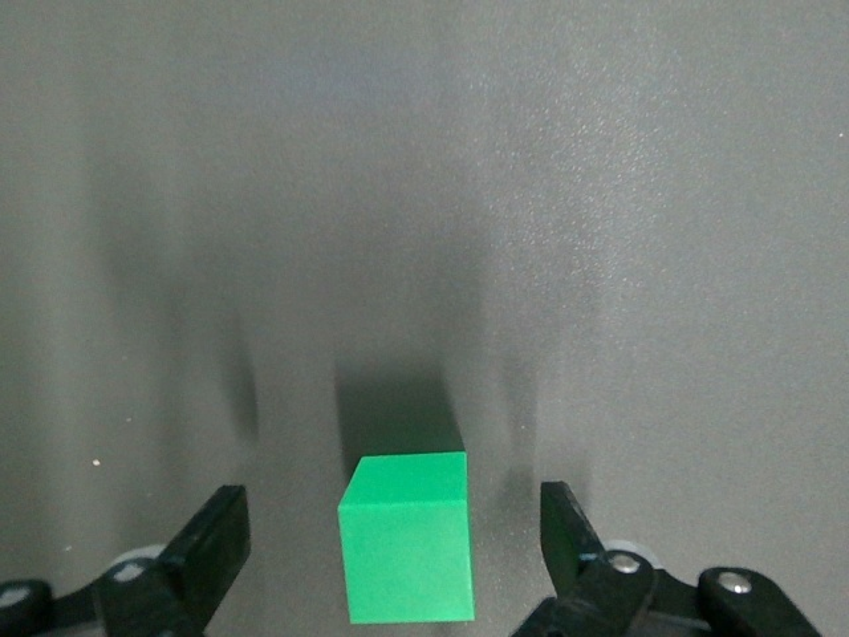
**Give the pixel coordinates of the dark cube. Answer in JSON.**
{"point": null}

